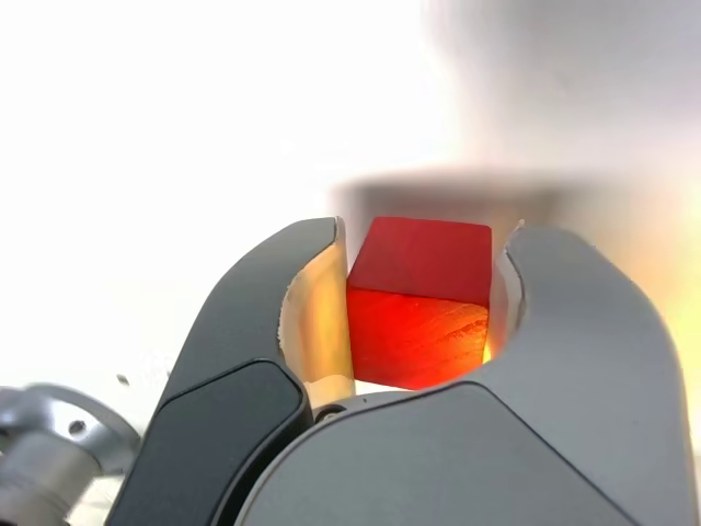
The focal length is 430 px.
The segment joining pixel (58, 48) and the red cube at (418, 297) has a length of 6 in.
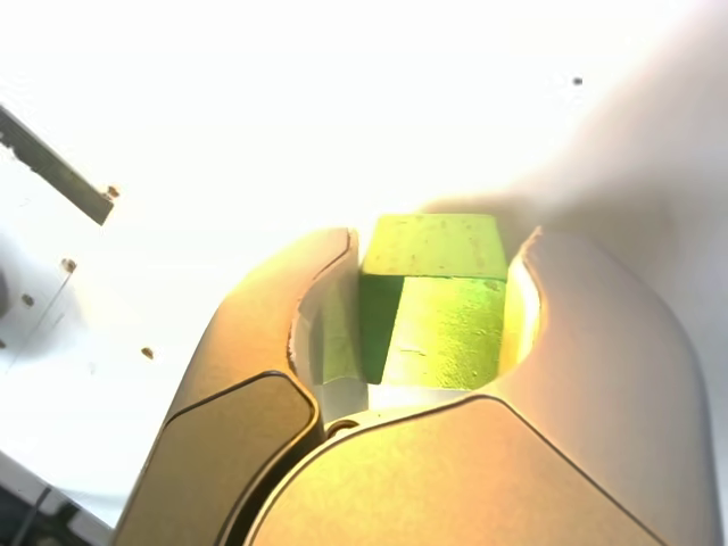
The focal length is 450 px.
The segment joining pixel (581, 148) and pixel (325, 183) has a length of 4 in.
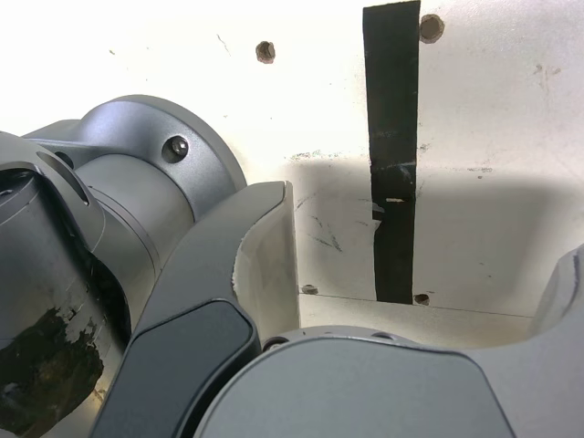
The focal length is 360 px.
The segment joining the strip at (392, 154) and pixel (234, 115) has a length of 3 in.
